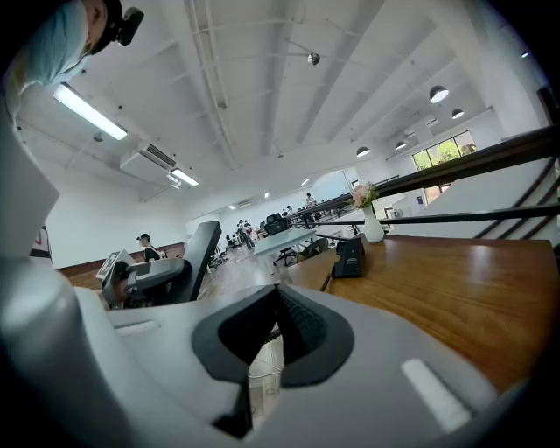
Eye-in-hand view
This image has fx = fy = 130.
Seen from the camera, the point at x=302, y=162 lies at a depth of 5.2 m.
The distance between the camera and the point at x=255, y=171 comes out to 5.2 m.
The distance from the camera to the point at x=287, y=241 is 1.8 m.
The segment joining the point at x=262, y=144 and the point at x=227, y=143 has a length of 1.4 m.
The point at x=262, y=144 and the point at x=334, y=152 differ in depth, and the closer of them is the point at x=262, y=144.
A string stretched from the point at x=287, y=241 to the point at x=216, y=153 would measure 4.0 m.
The point at x=216, y=153 has a depth from the camera of 3.9 m.
The depth of the point at x=227, y=143 is 3.5 m.
